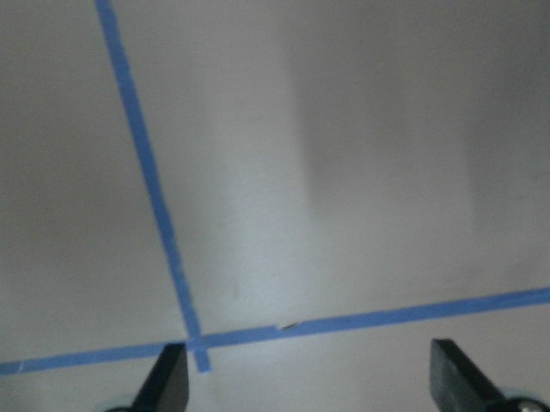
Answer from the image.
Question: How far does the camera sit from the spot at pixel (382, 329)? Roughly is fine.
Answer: ~244mm.

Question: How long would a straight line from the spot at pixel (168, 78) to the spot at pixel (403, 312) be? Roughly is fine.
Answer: ~192mm.

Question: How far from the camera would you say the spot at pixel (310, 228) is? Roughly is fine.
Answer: ~233mm.

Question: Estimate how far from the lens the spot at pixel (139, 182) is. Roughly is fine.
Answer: ~239mm.

